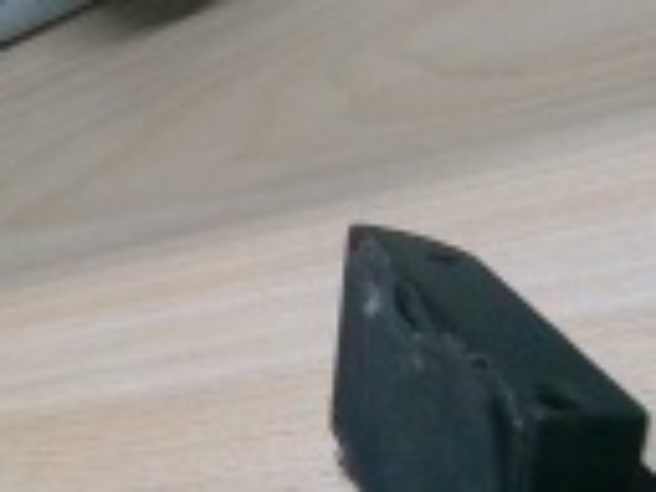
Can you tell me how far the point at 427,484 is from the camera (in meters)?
0.09

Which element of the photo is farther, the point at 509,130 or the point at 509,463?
the point at 509,130

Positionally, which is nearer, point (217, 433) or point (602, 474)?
point (602, 474)

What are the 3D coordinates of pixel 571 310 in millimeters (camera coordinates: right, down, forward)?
(29, 8, 153)

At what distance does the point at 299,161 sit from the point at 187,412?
0.05m

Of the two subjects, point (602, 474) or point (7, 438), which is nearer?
point (602, 474)

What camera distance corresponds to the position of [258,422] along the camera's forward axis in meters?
0.16

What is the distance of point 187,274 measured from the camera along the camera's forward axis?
194mm

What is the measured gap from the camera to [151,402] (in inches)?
6.98

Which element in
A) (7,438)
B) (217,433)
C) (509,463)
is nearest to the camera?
(509,463)

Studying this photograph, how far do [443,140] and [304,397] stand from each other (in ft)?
0.16

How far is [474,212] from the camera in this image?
0.568 feet

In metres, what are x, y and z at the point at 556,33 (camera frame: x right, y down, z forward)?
(0.034, -0.034, 0.191)

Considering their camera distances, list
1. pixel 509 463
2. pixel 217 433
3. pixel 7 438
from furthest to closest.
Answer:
pixel 7 438
pixel 217 433
pixel 509 463

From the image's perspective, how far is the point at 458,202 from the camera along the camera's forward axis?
176 millimetres

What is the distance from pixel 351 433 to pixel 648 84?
9.2 cm

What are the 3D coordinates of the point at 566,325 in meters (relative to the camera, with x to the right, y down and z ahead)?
(0.028, 0.010, 0.152)

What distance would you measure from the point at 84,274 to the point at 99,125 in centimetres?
4.7

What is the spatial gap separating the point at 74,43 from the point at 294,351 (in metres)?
0.14

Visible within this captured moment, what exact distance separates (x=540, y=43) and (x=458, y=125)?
0.02m

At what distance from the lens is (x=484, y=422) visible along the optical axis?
0.08 m

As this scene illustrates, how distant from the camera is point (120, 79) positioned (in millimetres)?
251

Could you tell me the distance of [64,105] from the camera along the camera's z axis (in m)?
0.26
